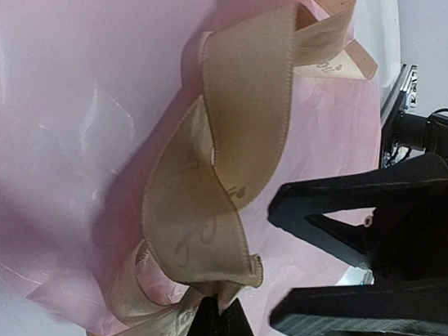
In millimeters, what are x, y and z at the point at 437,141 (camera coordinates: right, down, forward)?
(350, -42, 362)

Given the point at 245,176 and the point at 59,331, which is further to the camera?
the point at 59,331

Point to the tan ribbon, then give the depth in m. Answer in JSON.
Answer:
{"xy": [230, 136], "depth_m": 0.083}

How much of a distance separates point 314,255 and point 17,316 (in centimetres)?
19.5

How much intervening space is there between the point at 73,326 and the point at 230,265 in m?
0.105

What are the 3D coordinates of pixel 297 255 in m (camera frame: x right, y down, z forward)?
(0.049, 0.059, 0.178)

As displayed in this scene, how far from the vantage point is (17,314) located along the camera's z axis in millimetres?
91

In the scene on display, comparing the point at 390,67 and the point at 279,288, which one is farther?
the point at 390,67

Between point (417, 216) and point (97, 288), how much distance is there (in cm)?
12.9

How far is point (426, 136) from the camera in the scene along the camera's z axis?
386 millimetres

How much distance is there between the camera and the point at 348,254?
0.121 metres

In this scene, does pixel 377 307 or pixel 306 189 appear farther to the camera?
pixel 306 189

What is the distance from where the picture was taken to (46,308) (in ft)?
0.334

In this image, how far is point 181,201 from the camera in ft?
0.254

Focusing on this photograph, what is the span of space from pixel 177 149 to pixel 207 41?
3.4 cm

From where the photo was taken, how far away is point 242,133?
81 millimetres

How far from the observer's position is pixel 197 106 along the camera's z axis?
0.082 metres

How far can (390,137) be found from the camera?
0.425m
